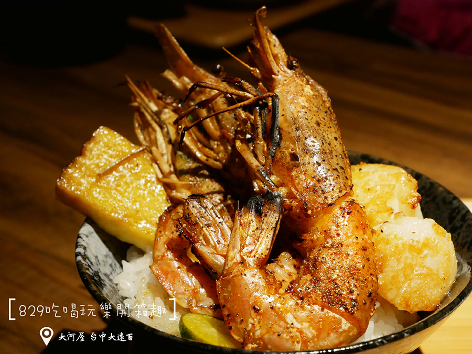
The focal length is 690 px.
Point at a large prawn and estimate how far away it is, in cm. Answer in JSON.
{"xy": [316, 214], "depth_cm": 27.0}
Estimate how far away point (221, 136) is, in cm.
31.6
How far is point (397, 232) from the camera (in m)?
0.269
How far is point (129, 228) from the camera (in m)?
0.290
